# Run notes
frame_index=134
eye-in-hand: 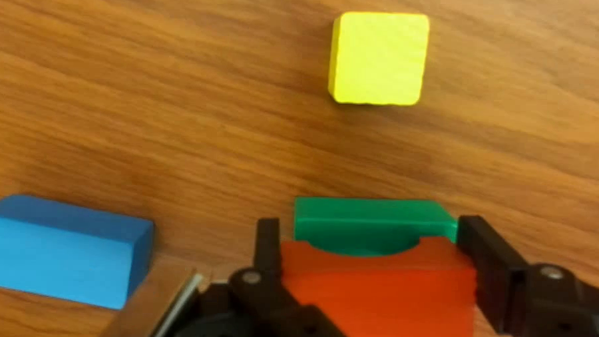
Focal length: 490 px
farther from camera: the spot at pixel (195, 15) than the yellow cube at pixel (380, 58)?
Yes.
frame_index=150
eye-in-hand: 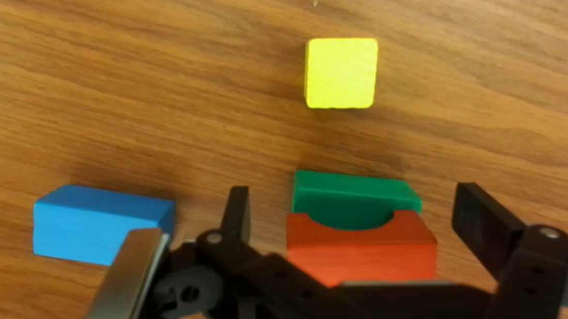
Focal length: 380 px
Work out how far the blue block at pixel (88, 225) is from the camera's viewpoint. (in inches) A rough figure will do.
About 7 inches.
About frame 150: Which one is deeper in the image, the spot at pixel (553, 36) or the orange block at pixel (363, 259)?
The spot at pixel (553, 36) sits farther back.
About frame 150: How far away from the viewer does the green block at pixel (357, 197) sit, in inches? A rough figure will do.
Maybe 7 inches.
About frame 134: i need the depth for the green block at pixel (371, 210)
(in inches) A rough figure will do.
Maybe 7 inches.
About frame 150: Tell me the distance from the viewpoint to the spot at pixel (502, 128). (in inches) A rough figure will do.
The spot at pixel (502, 128) sits about 8 inches away.
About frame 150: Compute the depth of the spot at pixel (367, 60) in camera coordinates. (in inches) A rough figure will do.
Its depth is about 6 inches.
